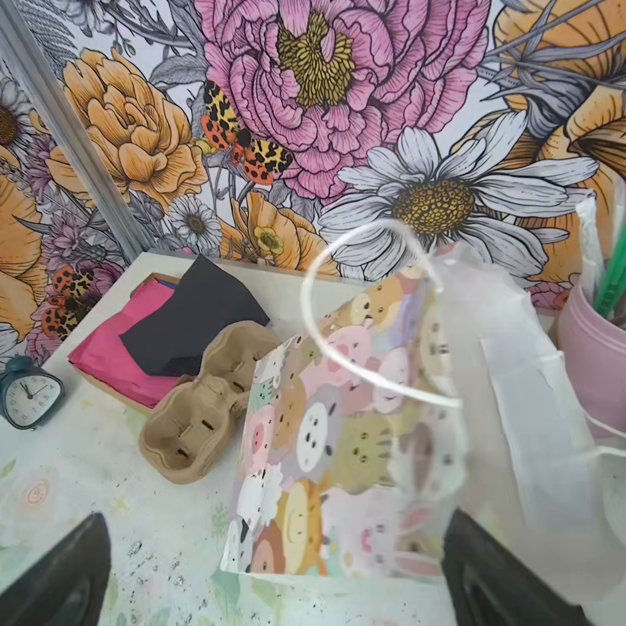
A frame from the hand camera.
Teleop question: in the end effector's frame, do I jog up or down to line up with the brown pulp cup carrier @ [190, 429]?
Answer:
down
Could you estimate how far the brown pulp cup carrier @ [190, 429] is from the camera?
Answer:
47.3 cm
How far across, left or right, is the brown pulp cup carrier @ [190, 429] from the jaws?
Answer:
11.2 cm to the left
